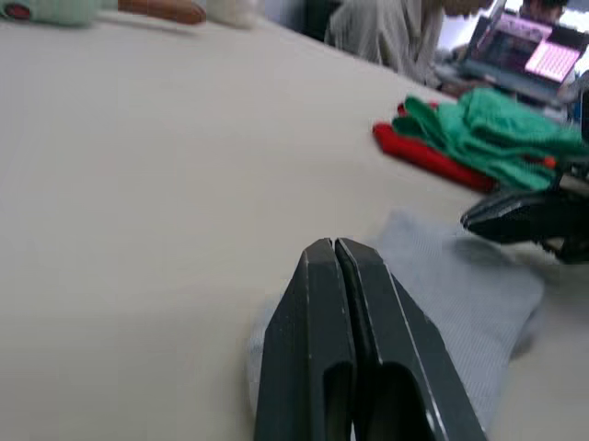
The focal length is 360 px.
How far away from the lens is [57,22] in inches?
14.90

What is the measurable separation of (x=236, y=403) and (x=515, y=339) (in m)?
0.12

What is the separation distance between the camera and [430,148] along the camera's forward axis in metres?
0.36

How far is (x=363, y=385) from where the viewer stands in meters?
0.06

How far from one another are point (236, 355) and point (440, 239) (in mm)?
136

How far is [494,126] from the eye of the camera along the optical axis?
38.1 centimetres

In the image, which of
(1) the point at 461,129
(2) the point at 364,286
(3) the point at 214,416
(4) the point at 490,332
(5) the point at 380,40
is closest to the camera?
(2) the point at 364,286

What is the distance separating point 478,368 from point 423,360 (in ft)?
0.32

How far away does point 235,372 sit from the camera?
120 millimetres

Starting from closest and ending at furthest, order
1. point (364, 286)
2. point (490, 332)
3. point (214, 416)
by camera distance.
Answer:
point (364, 286), point (214, 416), point (490, 332)

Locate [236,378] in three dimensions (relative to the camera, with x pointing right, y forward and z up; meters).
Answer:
(-0.019, 0.118, -0.052)

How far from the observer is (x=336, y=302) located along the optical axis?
66mm

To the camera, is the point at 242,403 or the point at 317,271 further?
the point at 242,403

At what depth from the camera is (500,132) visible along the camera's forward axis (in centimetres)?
37.0

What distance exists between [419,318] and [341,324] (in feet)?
0.05

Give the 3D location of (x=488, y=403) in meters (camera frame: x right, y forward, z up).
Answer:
(0.069, 0.126, -0.065)

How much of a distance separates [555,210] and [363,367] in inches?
7.98

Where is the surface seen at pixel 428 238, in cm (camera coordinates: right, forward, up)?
(7.5, 20.2, -1.0)

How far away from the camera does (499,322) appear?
161 mm

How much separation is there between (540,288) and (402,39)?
3.361 feet

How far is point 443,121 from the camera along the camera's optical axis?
0.39 metres

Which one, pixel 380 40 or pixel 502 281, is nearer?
pixel 502 281
